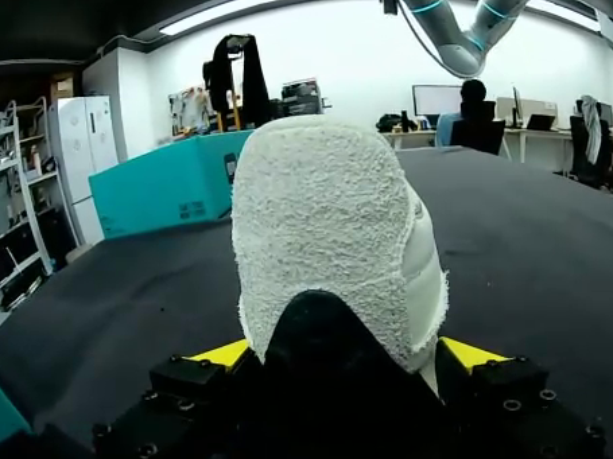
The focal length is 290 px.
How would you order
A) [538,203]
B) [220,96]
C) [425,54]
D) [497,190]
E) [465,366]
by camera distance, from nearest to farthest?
[465,366], [538,203], [497,190], [220,96], [425,54]

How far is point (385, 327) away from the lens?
74 mm

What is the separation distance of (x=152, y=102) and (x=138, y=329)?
401.5cm

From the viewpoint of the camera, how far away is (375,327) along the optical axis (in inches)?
2.92

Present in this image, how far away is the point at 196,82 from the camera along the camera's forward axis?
120.78 inches

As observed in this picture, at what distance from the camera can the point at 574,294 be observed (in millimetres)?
124

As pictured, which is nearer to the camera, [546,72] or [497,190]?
[497,190]

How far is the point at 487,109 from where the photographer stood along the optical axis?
1.676 m

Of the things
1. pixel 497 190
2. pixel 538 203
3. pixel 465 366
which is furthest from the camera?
pixel 497 190

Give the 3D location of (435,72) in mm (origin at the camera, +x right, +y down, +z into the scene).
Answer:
(1394, -1815, 2627)

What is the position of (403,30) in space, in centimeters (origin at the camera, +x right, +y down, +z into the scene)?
(99.9, -228.7, 251.7)

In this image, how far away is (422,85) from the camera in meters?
2.657

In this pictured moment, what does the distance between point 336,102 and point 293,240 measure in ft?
10.439

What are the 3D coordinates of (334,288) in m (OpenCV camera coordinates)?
(0.007, 0.016, 0.075)

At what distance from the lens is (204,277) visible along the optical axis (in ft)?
0.858

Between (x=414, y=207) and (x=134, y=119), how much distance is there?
385.7 centimetres

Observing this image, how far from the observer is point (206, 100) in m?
3.124

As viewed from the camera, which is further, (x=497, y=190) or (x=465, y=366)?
(x=497, y=190)

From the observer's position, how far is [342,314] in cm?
7.2

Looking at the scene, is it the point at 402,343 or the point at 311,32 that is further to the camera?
the point at 311,32

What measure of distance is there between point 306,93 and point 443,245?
2675mm

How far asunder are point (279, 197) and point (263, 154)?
0.044 feet

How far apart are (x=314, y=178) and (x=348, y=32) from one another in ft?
11.142
